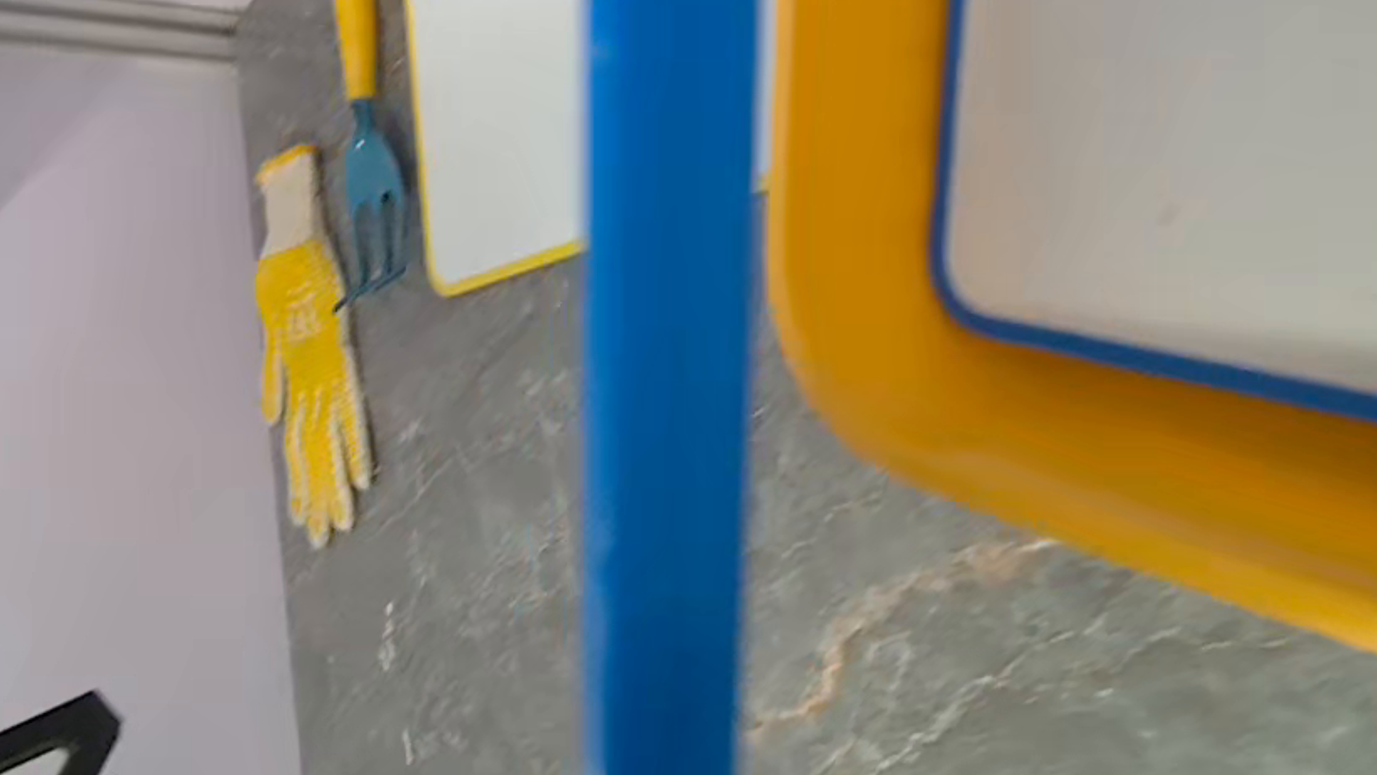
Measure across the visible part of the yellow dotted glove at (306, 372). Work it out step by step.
Physical size ≈ 22.1 cm
Endpoints: (271, 162), (333, 533)
Size in pixels = √((333 - 271)² + (533 - 162)²) = 376 px
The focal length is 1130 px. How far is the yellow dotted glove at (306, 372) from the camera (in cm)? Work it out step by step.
Depth = focal length × physical size / size in pixels = 1130 × 22.1 / 376 = 66.4 cm
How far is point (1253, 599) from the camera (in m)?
0.204
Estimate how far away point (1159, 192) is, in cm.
27.5
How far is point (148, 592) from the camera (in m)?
0.748
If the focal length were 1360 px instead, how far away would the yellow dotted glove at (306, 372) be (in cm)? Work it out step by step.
Depth = focal length × physical size / size in pixels = 1360 × 22.1 / 376 = 79.9 cm
